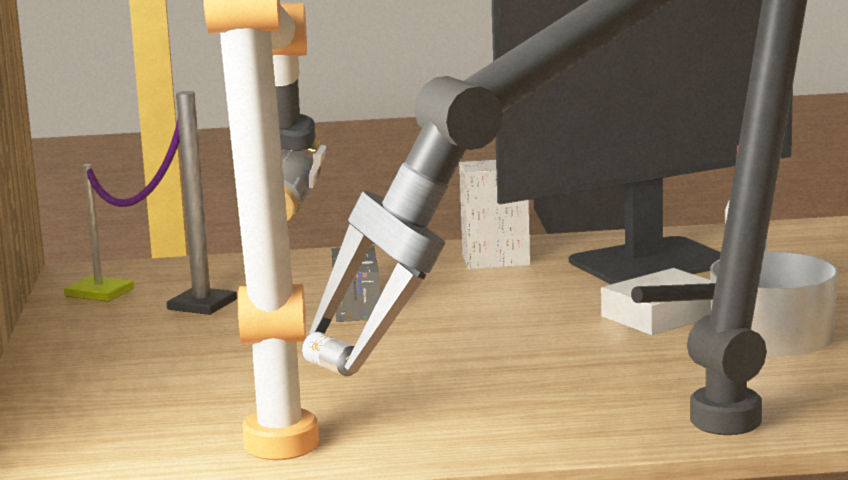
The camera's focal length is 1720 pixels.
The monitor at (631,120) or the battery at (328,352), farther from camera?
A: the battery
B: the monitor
B
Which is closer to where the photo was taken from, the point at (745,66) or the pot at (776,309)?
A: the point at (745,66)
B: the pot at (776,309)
B
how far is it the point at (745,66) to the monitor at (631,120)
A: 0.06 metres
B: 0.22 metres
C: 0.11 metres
B
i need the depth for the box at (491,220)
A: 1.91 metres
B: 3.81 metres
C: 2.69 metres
C
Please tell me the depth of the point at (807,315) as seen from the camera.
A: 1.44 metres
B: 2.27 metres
B
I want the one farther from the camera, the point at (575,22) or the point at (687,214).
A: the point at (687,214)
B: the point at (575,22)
A
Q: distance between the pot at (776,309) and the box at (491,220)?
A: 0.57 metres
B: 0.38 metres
A
